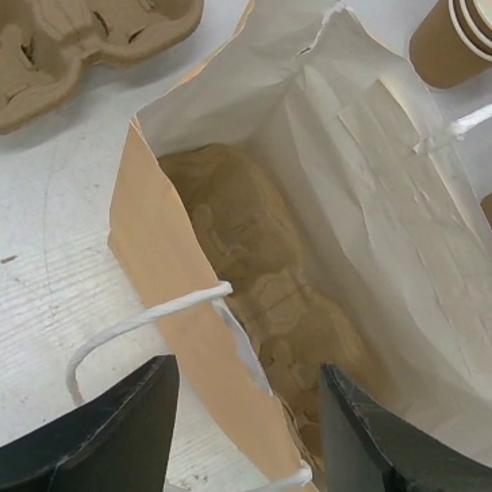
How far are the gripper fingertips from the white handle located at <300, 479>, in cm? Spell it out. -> Six centimetres
